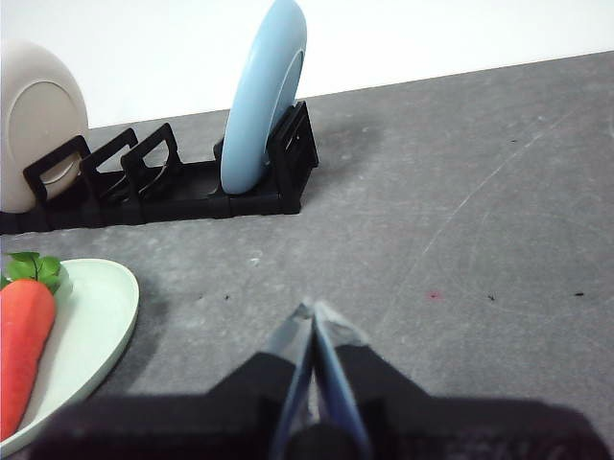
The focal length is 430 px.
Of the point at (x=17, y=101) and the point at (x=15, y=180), the point at (x=17, y=101) is higher.
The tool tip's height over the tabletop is 123 mm.
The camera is 217 mm above the tabletop.
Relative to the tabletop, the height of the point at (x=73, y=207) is 22 mm.
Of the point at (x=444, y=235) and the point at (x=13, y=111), the point at (x=13, y=111) is higher.
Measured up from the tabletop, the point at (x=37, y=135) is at 103 mm.
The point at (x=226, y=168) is 66 mm above the tabletop.
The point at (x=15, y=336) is 32 mm above the tabletop.
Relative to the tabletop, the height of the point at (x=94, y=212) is 19 mm.
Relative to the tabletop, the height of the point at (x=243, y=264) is 0 mm.
